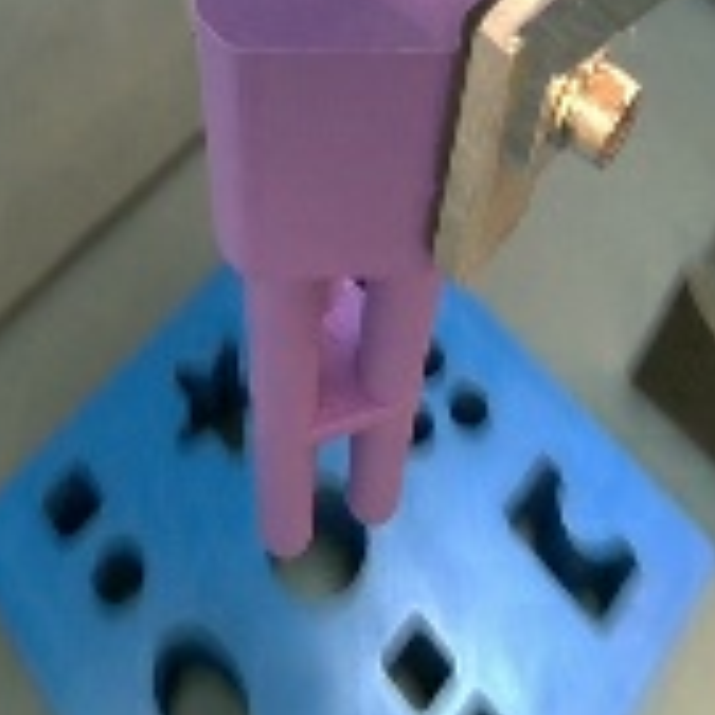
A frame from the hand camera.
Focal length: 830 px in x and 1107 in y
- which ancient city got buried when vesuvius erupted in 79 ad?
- pompeii, along with herculaneum
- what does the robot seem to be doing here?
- it looks like it's lining up a purple pronged piece with holes in a blue board.
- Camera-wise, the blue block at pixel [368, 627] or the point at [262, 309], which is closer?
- the point at [262, 309]
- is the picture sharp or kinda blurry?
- it's pretty blurry and low-res.
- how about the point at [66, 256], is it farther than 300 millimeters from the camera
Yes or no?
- yes
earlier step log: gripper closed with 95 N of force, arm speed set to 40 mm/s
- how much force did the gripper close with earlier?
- it closed with 95 N of force.
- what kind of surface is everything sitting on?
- a plain greyish surface
